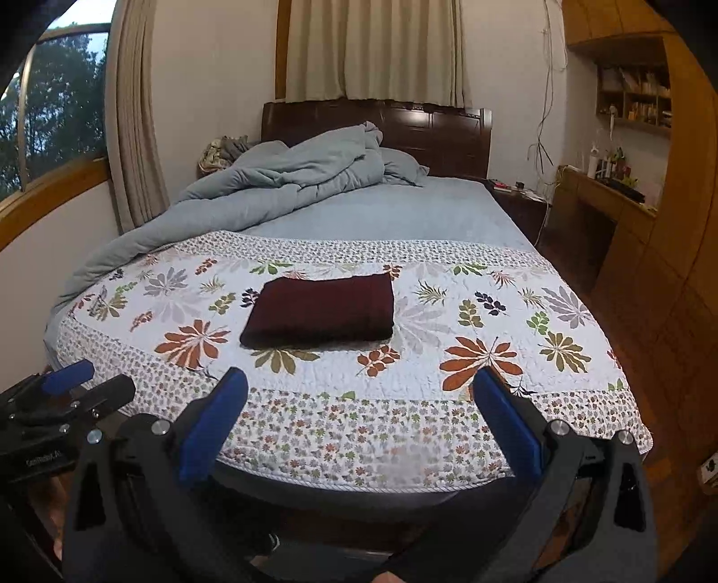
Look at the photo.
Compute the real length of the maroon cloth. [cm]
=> about 31.2 cm
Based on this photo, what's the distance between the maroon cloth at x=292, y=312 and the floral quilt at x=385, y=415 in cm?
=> about 28.7 cm
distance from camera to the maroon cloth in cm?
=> about 56.8 cm
